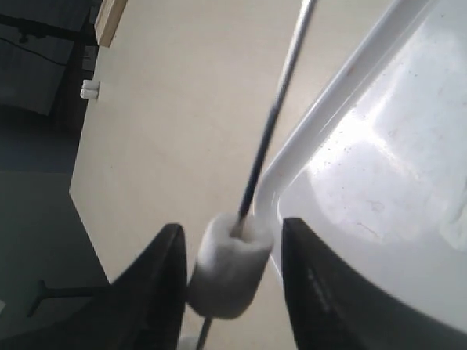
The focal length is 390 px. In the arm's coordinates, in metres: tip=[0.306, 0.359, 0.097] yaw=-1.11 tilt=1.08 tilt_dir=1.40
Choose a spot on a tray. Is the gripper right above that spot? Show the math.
Tray: at (356, 76)
Spot straight below the gripper: (428, 246)
Gap right in the picture ≈ -0.032 m
Gap up in the picture ≈ 0.094 m
Picture right, in the arm's axes = (cos(yaw), sin(yaw)) = (cos(-1.11), sin(-1.11)) = (0.445, -0.896)
Picture up, in the arm's axes = (-sin(yaw), cos(yaw)) = (0.896, 0.445)
Move = gap right * picture right + gap up * picture up = -0.032 * (0.445, -0.896) + 0.094 * (0.896, 0.445) = (0.070, 0.071) m
Target = tip + move = (0.306, 0.359) + (0.070, 0.071) = (0.376, 0.430) m
Distance to move = sqrt(0.070^2 + 0.071^2) = 0.100 m
Lined up (within 0.02 m)? 0.100 >= 0.02, so no
